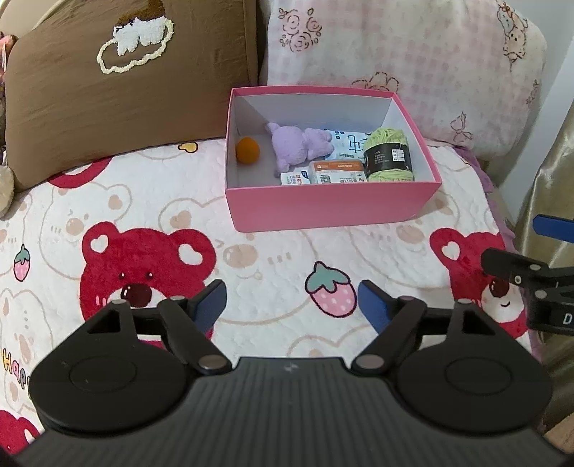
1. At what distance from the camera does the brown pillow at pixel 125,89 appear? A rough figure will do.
Estimated at 14 inches.
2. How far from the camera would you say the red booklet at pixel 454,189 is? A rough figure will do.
There isn't a red booklet in this view.
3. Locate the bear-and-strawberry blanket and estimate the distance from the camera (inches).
143,223, 15 inches
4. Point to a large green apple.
This image doesn't seem to have a large green apple in it.
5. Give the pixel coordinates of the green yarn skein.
389,154
